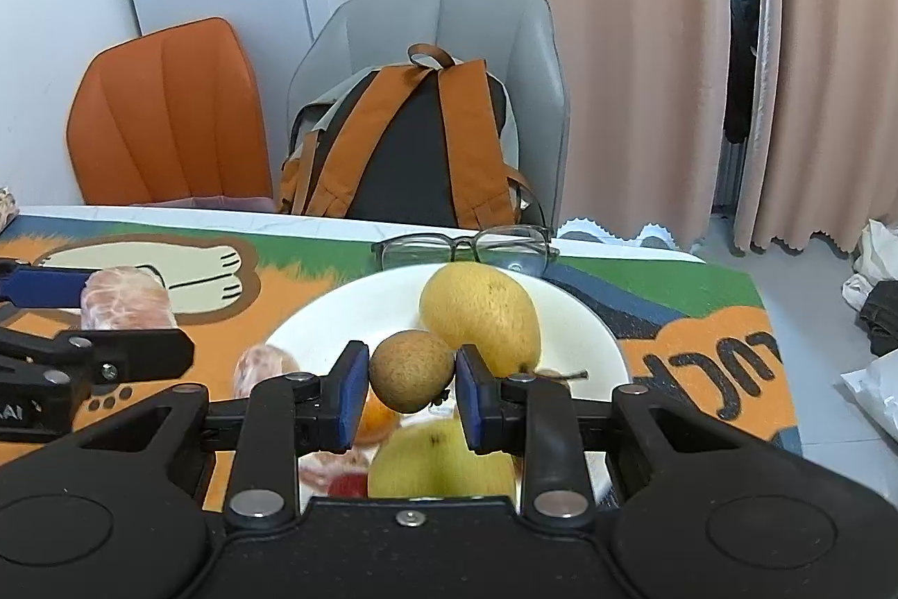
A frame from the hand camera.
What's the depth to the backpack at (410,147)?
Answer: 68 centimetres from the camera.
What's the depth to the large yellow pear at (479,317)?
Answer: 26 centimetres from the camera.
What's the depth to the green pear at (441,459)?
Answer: 18 centimetres from the camera.
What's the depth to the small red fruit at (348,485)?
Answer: 22 centimetres from the camera.
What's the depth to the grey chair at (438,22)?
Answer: 79 centimetres from the camera.
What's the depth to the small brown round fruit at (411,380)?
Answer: 13 centimetres from the camera.
